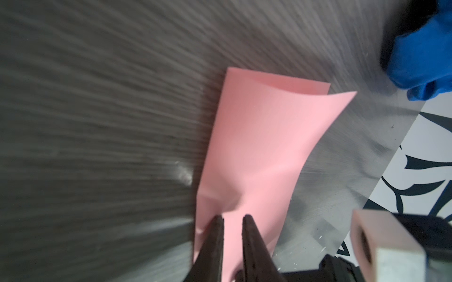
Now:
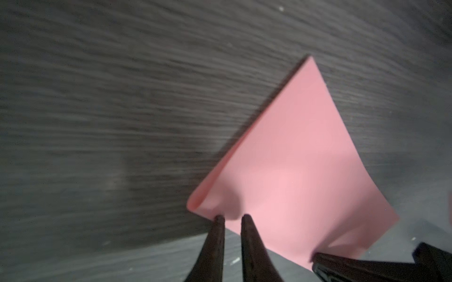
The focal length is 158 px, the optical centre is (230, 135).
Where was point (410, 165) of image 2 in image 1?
[329, 176]
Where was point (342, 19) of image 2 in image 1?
[307, 12]
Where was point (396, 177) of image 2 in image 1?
[318, 186]
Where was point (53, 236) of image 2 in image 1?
out of view
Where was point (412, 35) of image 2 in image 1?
[350, 59]
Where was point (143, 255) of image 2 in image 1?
out of view
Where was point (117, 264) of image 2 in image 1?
out of view
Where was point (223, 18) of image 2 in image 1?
out of view
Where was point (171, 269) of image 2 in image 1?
out of view
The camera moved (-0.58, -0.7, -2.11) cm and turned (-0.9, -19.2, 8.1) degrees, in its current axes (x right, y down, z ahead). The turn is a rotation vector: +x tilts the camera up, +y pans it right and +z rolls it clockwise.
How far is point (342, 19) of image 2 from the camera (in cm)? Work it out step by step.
Match in image 1: (307, 12)
Lens distortion: small, but non-square pixels can throw off triangulation
Depth by eye ≈ 8.1 cm
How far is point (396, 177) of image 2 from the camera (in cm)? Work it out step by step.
Match in image 1: (318, 186)
Lens distortion: small
Without the rotation = (318, 186) rotated by (0.9, 19.2, -8.1) degrees = (416, 178)
Disparity in x = 416 − 396 = 20 px
Pixels from centre = 416 − 230 = 186 px
Depth = (focal length × move right − pixels from centre × move ahead) / disparity = (158 × (-0.58) − 186 × (-2.11)) / 20 = (-91.64 − (-392.46)) / 20 = 300.82 / 20 = 15.0 cm
